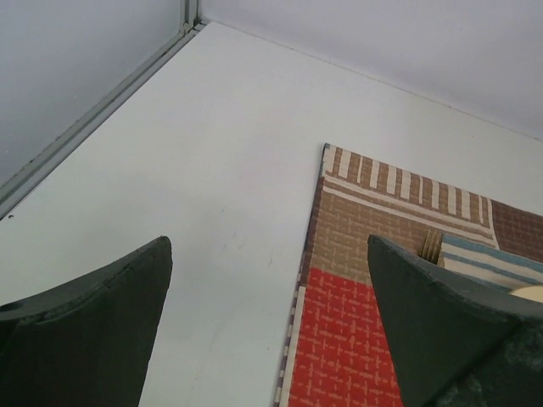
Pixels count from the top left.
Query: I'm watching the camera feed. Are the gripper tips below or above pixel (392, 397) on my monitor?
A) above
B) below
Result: A)
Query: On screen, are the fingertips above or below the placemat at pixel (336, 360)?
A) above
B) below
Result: A)
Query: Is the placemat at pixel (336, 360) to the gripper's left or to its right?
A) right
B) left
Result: A)
